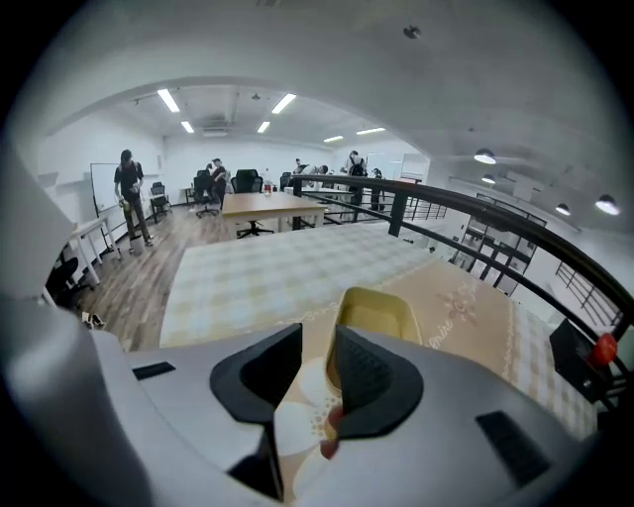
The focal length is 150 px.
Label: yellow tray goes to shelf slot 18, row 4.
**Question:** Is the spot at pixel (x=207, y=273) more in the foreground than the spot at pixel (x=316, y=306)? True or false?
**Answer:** False.

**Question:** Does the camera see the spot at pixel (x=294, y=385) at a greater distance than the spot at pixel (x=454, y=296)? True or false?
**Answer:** False.

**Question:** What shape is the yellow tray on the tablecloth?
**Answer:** The yellow tray is rectangular with rounded corners.

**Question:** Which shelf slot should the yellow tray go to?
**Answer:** The yellow tray should go to shelf slot 18.

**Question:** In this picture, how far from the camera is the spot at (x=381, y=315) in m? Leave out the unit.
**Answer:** 0.245

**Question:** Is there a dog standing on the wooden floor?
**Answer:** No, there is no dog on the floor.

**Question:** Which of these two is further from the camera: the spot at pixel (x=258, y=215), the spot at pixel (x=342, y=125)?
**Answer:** spot at pixel (x=342, y=125)

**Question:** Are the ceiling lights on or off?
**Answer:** The ceiling lights are on.

